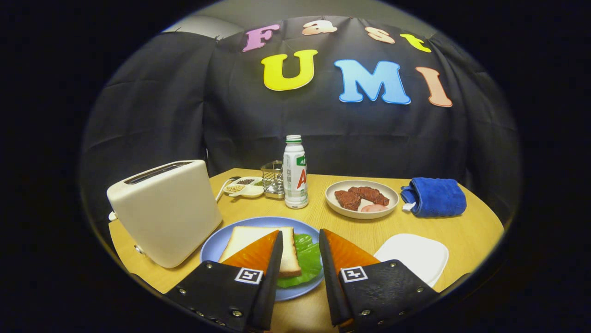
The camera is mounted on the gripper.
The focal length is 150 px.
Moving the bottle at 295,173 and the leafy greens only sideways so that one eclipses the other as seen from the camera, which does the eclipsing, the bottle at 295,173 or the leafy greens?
The leafy greens.
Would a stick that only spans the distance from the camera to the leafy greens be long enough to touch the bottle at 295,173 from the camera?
No.
